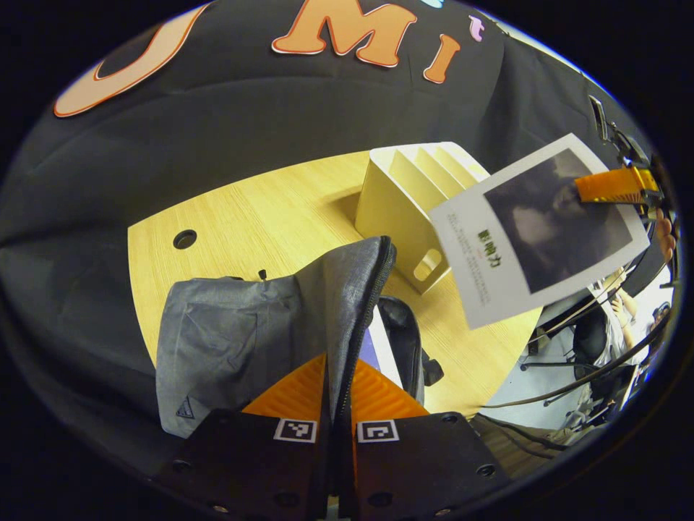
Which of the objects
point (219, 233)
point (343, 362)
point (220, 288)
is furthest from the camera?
point (219, 233)

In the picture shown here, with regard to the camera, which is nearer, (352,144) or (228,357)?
(228,357)

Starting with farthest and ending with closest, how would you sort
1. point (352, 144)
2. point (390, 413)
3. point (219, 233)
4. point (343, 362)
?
point (352, 144), point (219, 233), point (343, 362), point (390, 413)

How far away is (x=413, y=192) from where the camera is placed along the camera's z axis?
41.2 cm

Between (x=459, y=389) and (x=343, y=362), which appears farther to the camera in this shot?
(x=459, y=389)

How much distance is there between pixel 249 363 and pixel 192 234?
12.92 inches

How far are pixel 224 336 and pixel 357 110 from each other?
693 millimetres

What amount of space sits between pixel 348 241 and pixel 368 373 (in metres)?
0.370

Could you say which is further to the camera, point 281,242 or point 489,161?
point 489,161

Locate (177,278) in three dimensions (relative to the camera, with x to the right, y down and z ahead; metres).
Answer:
(-0.307, 0.035, 0.338)

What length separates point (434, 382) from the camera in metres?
0.290

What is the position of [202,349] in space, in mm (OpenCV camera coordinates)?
(-190, 133, 242)

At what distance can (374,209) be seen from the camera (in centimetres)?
41.8

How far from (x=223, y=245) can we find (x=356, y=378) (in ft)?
1.302

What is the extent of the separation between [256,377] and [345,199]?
471 mm

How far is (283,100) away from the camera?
1.258ft

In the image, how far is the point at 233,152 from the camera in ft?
1.435

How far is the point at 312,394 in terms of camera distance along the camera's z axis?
8.9 cm

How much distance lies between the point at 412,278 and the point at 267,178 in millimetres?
461

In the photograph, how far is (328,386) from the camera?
97mm

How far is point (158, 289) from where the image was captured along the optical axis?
1.031 ft

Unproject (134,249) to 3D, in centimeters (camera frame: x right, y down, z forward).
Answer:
(-46.7, -3.3, 35.0)

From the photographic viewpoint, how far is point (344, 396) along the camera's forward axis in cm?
8.8
